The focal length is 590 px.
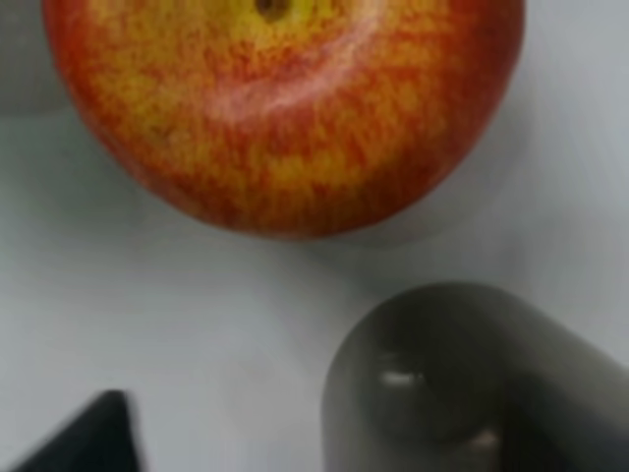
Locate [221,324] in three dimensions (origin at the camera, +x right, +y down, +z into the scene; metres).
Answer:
(-0.025, 0.023, 0.163)

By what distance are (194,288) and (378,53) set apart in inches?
3.80

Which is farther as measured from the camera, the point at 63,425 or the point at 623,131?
the point at 623,131

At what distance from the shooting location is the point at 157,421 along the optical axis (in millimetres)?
168

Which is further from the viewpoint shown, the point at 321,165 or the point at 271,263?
the point at 271,263

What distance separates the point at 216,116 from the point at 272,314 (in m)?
0.084

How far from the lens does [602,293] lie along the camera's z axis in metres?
0.159

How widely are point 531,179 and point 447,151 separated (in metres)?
0.072

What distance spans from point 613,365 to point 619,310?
0.051 ft

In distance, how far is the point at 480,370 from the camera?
0.535 ft

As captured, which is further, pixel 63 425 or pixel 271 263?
pixel 271 263

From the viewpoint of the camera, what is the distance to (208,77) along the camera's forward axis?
0.087 meters

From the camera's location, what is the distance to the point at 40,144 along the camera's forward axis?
0.508 ft

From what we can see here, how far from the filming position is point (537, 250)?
15.7 cm

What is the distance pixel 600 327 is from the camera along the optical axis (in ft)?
0.526

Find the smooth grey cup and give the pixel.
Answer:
(463, 384)

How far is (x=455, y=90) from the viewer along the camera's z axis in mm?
87

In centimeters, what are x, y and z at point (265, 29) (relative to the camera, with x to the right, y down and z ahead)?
(-0.7, -3.1, 8.7)
